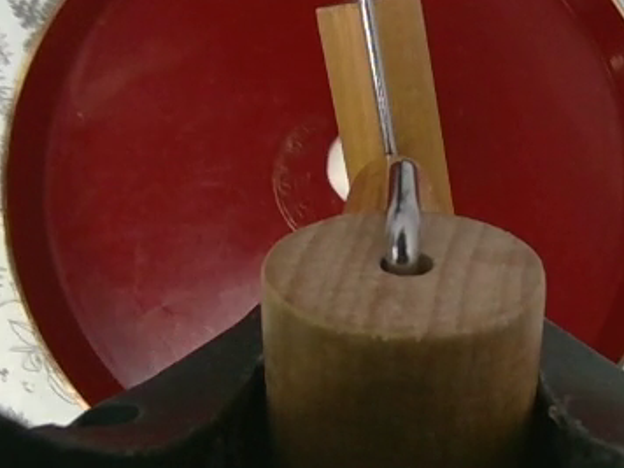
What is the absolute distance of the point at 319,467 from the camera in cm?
8.6

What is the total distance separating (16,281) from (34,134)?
2.63 inches

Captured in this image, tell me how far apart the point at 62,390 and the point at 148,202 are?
0.09 metres

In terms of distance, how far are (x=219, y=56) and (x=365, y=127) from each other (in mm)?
181

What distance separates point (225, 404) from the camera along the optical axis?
81mm

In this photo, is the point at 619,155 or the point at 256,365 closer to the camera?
the point at 256,365

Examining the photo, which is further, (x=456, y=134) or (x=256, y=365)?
(x=456, y=134)

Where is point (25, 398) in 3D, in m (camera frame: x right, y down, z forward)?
(-0.129, 0.074, 0.368)

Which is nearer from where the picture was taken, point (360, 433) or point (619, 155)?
point (360, 433)

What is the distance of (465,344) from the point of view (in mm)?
77

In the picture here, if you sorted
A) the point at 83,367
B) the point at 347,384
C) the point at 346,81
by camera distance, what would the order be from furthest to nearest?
1. the point at 83,367
2. the point at 346,81
3. the point at 347,384

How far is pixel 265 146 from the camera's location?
0.36m

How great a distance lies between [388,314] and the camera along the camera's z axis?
0.265ft

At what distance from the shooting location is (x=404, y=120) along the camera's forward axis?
0.20 m

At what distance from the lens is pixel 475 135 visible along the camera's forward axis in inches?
14.21

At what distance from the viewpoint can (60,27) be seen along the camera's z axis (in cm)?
34.9

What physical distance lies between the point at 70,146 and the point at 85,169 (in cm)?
1.3

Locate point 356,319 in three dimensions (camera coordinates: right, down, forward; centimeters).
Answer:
(0.5, 0.9, 8.0)

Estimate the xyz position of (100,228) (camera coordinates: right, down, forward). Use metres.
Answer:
(-0.096, -0.003, 0.365)

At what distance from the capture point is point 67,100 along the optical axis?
365 millimetres

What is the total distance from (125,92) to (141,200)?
0.05 m

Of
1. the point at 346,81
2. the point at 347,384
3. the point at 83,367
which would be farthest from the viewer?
the point at 83,367

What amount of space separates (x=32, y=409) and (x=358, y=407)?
0.32m
